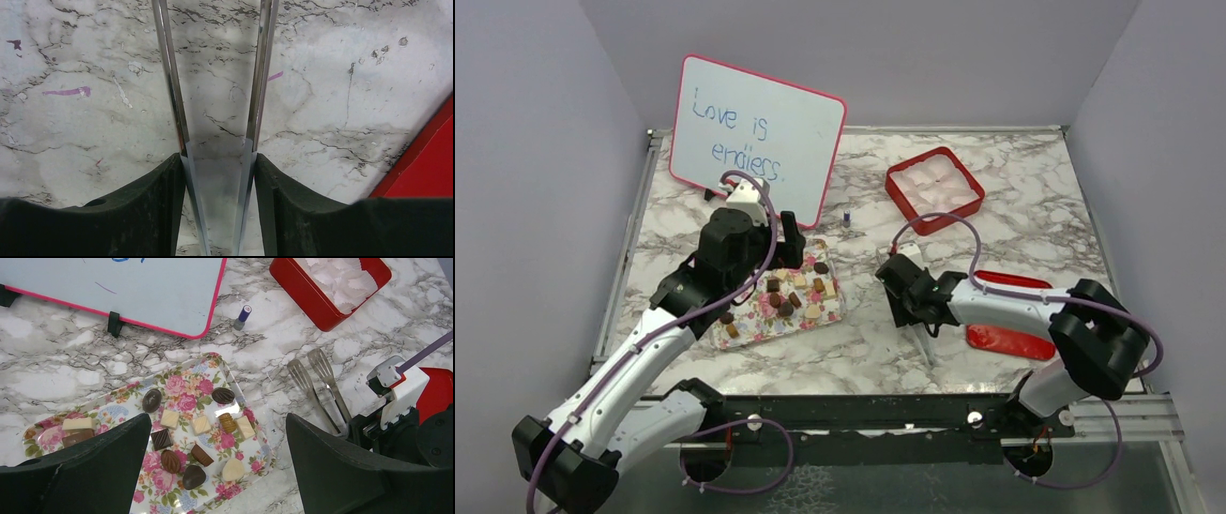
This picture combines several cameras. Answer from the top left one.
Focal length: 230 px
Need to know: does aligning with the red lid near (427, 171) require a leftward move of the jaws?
no
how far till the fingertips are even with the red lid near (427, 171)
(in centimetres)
about 0.6 centimetres
